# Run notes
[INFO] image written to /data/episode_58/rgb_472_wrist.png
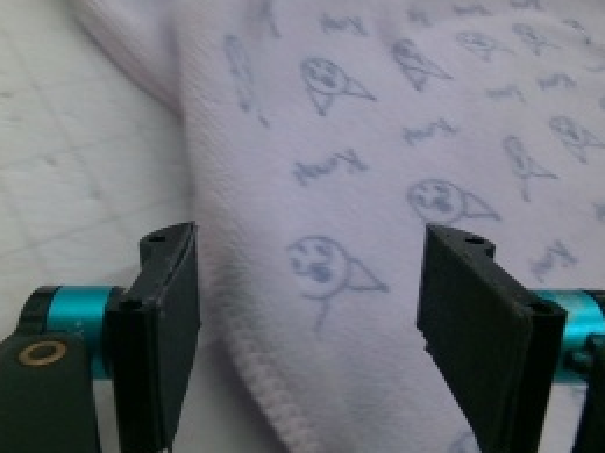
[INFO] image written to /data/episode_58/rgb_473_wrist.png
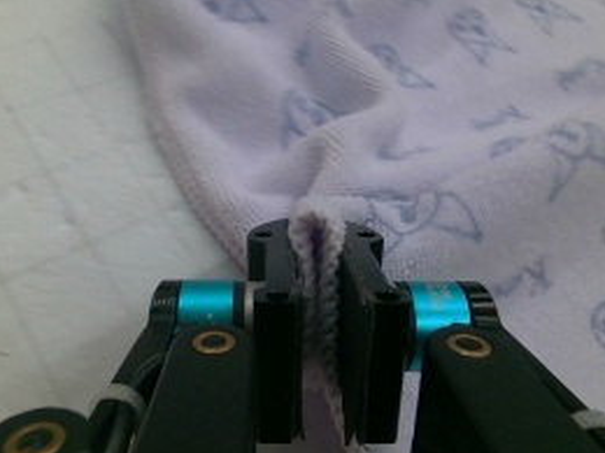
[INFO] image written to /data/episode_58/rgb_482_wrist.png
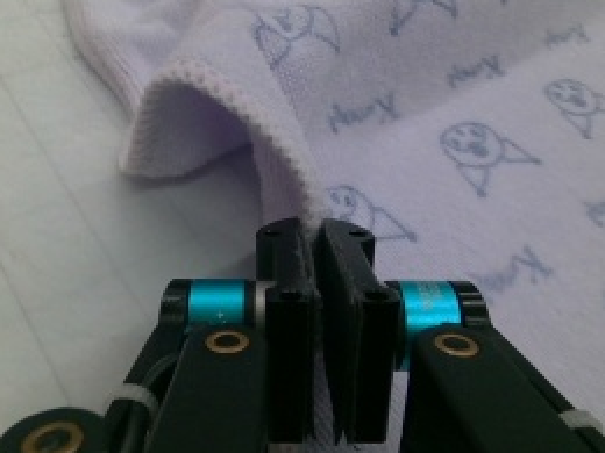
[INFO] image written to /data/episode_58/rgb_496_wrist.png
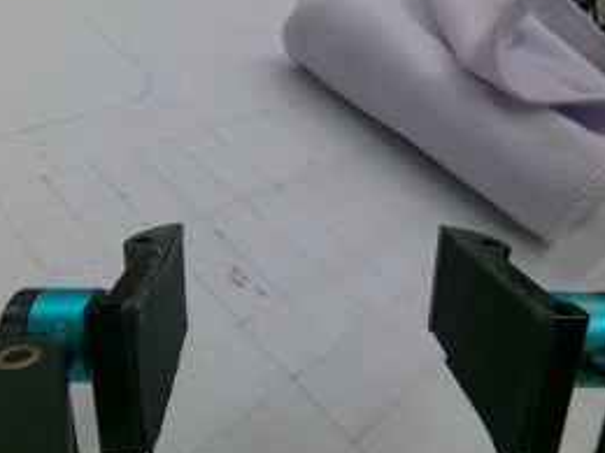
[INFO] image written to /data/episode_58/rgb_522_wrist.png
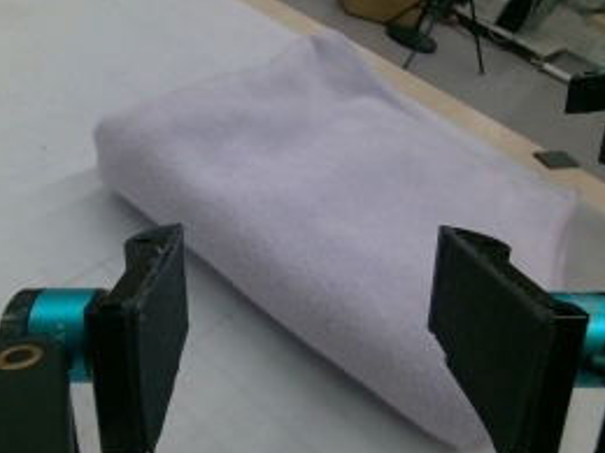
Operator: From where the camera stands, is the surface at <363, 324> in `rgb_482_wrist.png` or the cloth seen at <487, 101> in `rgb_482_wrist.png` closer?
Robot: The surface at <363, 324> in `rgb_482_wrist.png`.
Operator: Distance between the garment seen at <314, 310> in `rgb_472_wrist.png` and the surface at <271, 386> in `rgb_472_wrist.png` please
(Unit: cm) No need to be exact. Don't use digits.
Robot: Two centimetres.
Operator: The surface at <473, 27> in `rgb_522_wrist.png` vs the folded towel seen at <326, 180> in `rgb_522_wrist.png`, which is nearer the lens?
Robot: The folded towel seen at <326, 180> in `rgb_522_wrist.png`.
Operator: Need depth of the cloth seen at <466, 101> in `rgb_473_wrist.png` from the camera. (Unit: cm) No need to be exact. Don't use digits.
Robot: Seventeen centimetres.
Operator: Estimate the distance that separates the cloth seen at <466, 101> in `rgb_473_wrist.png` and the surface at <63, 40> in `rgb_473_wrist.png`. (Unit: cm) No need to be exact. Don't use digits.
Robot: Thirteen centimetres.
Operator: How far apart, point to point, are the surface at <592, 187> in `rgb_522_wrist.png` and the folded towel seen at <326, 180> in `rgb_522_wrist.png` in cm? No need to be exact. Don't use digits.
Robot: Thirty centimetres.
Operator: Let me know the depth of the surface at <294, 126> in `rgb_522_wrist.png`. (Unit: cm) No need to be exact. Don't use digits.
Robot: Twenty-five centimetres.
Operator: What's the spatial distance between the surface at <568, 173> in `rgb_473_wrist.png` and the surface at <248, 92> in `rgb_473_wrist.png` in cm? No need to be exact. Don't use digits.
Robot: Nine centimetres.
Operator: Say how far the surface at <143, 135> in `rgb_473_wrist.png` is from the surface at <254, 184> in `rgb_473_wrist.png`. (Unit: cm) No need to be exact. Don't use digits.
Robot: Four centimetres.
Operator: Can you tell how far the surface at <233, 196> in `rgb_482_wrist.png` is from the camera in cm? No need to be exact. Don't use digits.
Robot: Thirteen centimetres.
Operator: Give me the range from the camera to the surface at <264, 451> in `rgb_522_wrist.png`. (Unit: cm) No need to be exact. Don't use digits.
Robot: Sixteen centimetres.
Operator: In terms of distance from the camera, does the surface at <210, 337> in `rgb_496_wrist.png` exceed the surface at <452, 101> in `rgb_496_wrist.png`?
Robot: No.
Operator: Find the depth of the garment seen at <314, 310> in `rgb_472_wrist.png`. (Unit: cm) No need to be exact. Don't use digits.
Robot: Eleven centimetres.
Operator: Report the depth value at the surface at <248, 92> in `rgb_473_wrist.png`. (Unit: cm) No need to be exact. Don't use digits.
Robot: Fourteen centimetres.
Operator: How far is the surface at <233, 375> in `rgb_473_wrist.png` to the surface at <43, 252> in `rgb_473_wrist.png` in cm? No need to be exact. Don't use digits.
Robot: Seven centimetres.
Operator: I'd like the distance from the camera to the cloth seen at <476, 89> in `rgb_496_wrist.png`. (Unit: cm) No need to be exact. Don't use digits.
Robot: Twenty-three centimetres.
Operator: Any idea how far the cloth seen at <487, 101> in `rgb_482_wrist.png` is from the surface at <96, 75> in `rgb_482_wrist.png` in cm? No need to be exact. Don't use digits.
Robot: Thirteen centimetres.
